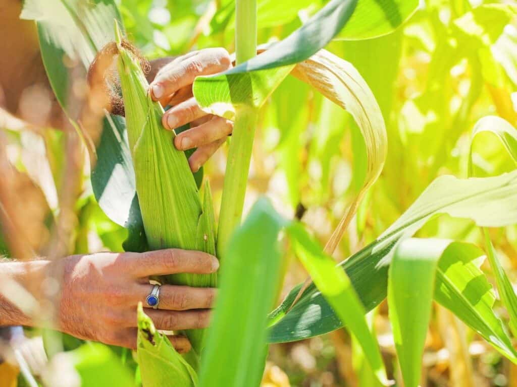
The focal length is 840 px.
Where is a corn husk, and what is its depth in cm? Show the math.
Location: (165, 180)
Endpoints: (119, 30), (201, 347)
Apparent span = sqrt((201 - 119)**2 + (347 - 30)**2) = 327 px
Actual span ~ 31.0 cm
Distance = focal length * actual span / apparent span = 840 * 31.0 / 327 = 79.6 cm
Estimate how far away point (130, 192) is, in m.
0.894
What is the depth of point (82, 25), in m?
0.919
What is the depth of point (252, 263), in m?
0.525
